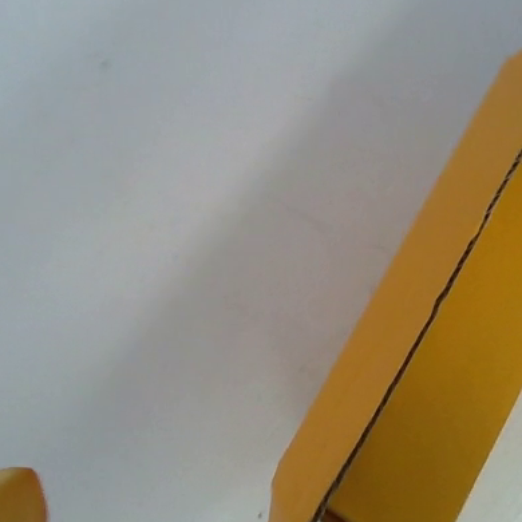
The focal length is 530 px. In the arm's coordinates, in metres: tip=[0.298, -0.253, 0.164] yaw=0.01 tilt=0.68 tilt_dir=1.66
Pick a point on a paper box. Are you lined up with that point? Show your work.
Paper box: pixel (383, 459)
Where the gripper would land if it went straight down: (335, 446)
Error right in the image ~ 0.016 m
Error up in the image ~ 0.002 m
Image right, in the arm's axes = (cos(yaw), sin(yaw)) = (cos(0.01), sin(0.01)) = (1.000, 0.010)
Image up, in the arm's axes = (-sin(yaw), cos(yaw)) = (-0.010, 1.000)
Move = error right * image right + error up * image up = 0.016 * (1.000, 0.010) + 0.002 * (-0.010, 1.000) = (0.016, 0.002) m
Goal = tip + move = (0.298, -0.253) + (0.016, 0.002) = (0.314, -0.251) m
Length of the move = sqrt(0.016**2 + 0.002**2) = 0.016 m
Lined up (within 0.02 m)? 0.016 < 0.02, so yes
